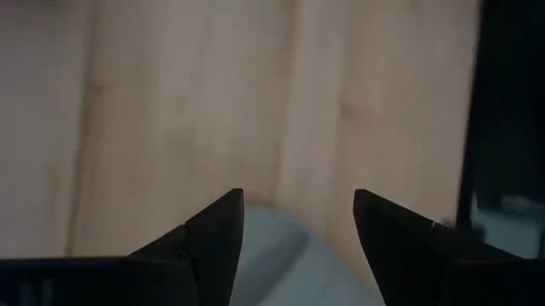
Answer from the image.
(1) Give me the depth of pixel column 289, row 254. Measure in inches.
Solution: The camera is separated from pixel column 289, row 254 by 8 inches.
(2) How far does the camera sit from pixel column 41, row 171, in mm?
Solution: The camera sees pixel column 41, row 171 at a depth of 167 millimeters.
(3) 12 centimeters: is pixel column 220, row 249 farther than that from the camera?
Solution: no
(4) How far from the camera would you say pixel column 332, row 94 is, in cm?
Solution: Pixel column 332, row 94 lies at roughly 23 centimeters from the camera.
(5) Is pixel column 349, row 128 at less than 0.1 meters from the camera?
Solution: no
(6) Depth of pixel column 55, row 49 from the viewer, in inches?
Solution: The distance from the camera to pixel column 55, row 49 is 7 inches.
